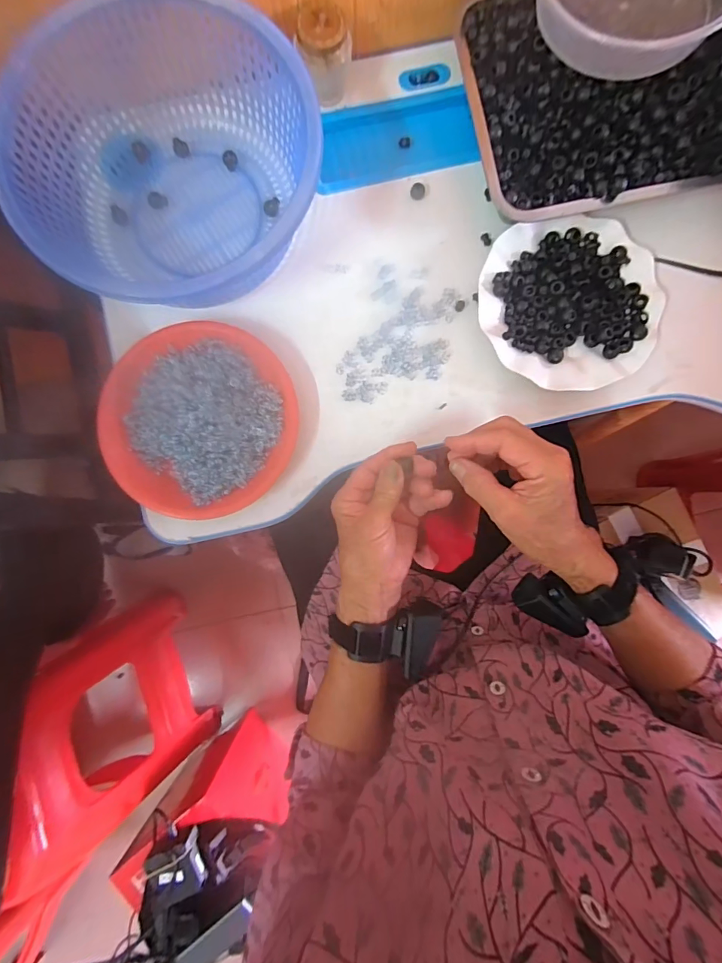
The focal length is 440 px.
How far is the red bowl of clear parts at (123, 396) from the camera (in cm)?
44.4
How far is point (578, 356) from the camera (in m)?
0.443
